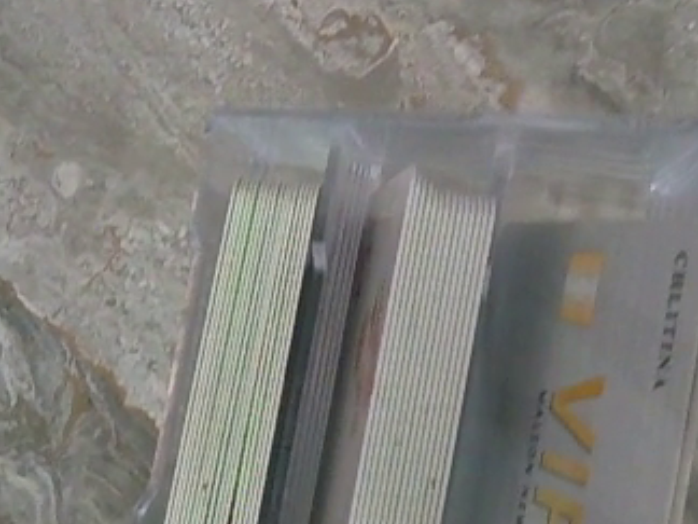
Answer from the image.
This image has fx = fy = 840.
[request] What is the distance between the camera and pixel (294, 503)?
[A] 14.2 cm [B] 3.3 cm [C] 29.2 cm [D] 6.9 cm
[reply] [A] 14.2 cm
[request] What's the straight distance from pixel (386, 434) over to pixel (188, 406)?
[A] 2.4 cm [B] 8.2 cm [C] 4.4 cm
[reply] [C] 4.4 cm
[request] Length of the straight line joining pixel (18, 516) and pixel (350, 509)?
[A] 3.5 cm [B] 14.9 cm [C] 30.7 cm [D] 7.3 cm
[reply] [B] 14.9 cm
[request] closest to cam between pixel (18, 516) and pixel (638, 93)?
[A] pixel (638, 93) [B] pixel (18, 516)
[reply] [A] pixel (638, 93)
